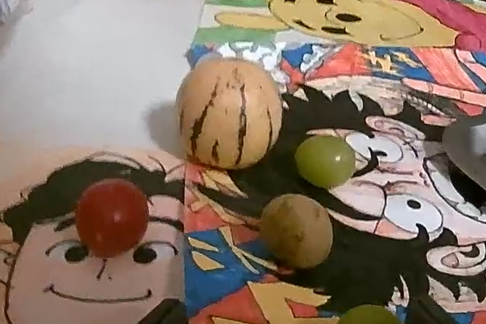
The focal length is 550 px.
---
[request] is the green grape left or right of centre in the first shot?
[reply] right
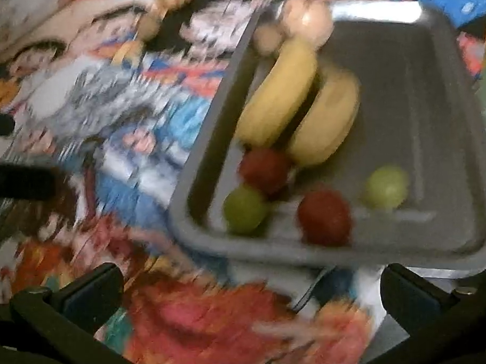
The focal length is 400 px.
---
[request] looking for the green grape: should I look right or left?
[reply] right
